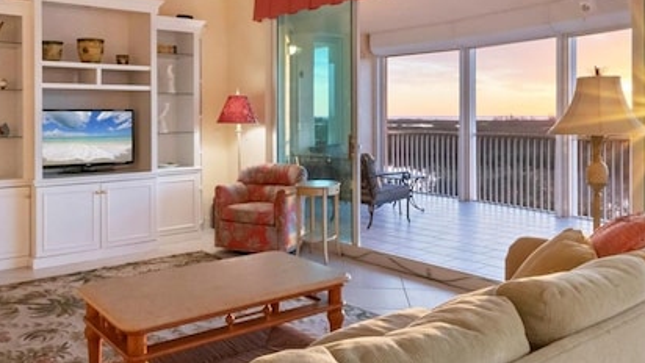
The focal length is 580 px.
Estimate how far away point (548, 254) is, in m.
1.974
